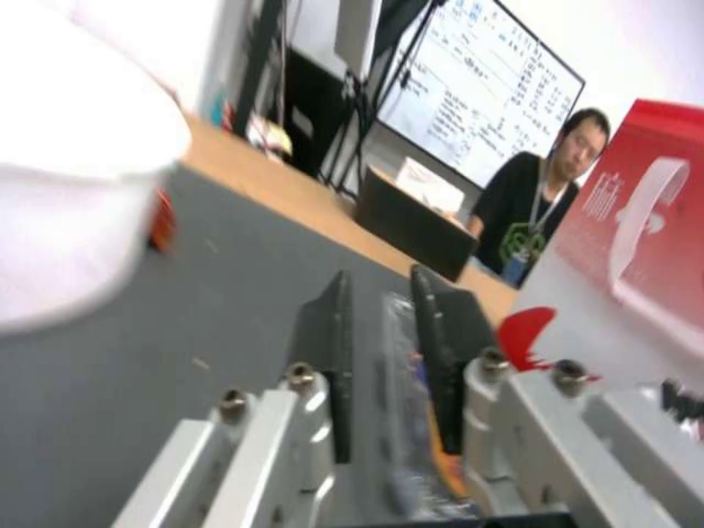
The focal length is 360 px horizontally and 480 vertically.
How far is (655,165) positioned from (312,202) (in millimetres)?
460

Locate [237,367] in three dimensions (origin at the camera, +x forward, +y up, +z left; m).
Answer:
(0.262, -0.055, 0.084)

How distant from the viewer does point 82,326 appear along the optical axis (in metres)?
0.221

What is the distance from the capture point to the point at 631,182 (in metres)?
0.369

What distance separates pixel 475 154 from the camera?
8.967 feet

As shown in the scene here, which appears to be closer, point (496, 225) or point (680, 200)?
point (680, 200)

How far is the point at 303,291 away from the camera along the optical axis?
0.387m

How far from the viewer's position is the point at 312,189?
0.686 m

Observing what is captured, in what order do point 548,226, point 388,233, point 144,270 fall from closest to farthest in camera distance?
point 144,270 → point 388,233 → point 548,226

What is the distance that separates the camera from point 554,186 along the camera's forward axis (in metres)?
1.869

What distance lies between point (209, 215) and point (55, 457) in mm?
266

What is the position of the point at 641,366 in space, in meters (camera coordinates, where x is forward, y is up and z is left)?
(0.331, -0.070, -0.272)

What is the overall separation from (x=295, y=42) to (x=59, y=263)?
2.537 meters

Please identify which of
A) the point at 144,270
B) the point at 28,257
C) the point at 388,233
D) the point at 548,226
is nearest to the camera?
the point at 28,257

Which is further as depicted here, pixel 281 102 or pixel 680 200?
pixel 281 102

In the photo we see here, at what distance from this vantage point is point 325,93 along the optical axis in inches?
98.56

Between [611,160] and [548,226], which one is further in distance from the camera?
[548,226]

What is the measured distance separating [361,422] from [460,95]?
259.0cm

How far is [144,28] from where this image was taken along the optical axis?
21.89 inches

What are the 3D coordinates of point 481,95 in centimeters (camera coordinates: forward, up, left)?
(256.3, 92.6, -93.5)

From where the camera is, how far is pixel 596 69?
2.549 m

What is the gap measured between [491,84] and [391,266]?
2.372 metres

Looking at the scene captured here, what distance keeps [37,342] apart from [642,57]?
3463mm
